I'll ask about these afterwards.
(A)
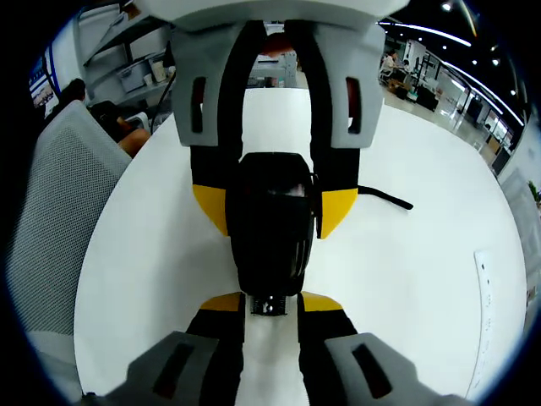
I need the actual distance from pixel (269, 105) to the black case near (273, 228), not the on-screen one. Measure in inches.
They're about 12.7 inches apart.
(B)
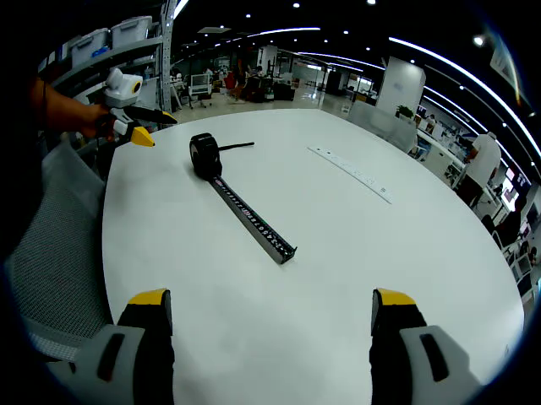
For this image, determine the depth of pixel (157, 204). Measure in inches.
Maybe 11.6 inches.
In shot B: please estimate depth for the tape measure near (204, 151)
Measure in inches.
Depth: 12.8 inches.
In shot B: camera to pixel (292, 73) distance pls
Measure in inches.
Roughly 188.6 inches from the viewpoint.
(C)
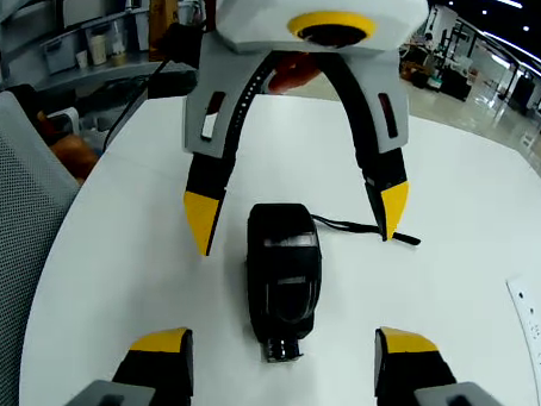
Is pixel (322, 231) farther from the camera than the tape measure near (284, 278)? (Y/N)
Y
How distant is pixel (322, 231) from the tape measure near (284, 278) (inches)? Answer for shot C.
My estimate is 5.0 inches.
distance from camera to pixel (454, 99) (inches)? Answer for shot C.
About 138.4 inches.
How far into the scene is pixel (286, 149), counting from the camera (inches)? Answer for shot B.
Pixel (286, 149) sits about 19.8 inches away.
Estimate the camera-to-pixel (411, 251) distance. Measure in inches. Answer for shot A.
The camera is 5.9 inches from pixel (411, 251).
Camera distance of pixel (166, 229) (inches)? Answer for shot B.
I'd say 10.2 inches.
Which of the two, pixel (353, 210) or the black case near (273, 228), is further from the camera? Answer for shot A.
Pixel (353, 210) is deeper.
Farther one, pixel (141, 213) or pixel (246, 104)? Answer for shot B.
My answer is pixel (246, 104).
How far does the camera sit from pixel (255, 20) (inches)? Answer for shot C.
2.8 inches or so.
